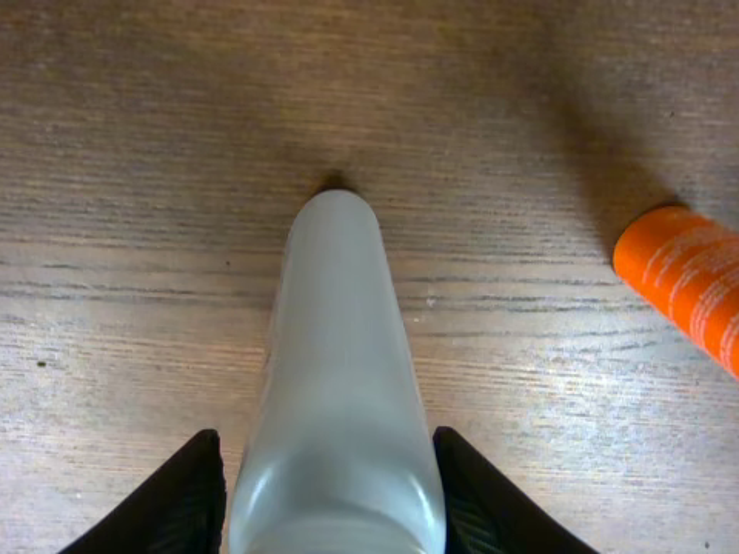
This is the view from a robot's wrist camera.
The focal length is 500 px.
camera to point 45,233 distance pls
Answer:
Approximately 0.146 metres.
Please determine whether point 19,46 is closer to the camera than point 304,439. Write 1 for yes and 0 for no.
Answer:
0
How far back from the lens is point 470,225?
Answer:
Approximately 0.155 metres.
